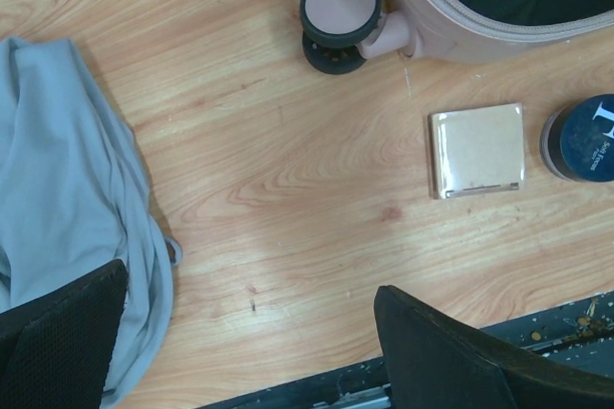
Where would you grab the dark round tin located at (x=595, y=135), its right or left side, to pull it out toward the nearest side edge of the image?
right

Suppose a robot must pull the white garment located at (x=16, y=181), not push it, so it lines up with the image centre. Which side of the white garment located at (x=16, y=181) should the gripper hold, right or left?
right

